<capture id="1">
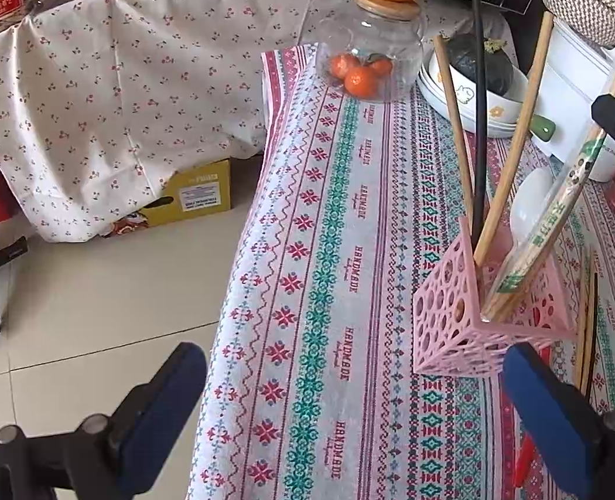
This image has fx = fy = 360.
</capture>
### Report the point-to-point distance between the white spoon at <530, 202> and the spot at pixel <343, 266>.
0.151 m

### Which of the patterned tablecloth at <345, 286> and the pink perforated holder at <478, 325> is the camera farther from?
the patterned tablecloth

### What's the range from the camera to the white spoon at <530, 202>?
0.190 m

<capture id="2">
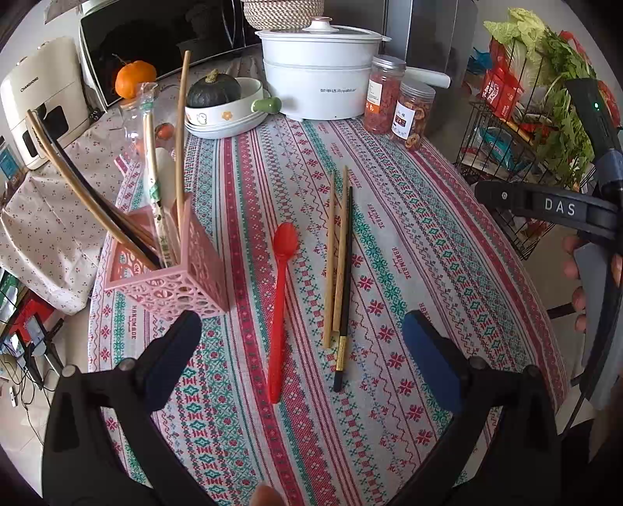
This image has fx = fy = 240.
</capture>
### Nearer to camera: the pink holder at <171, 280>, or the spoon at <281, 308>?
the pink holder

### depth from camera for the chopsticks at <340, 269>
0.238 m

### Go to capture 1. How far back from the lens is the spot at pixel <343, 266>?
0.286 m

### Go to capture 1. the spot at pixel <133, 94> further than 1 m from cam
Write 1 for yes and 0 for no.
0

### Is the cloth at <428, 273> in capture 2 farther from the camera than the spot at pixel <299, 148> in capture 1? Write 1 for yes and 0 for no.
0

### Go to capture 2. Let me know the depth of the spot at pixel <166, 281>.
0.150 m

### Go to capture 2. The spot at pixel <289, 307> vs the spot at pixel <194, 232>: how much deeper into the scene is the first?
0.044 m

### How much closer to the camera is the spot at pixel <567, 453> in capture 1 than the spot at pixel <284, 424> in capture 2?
0.106 m

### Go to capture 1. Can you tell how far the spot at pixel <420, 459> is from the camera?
0.210 m

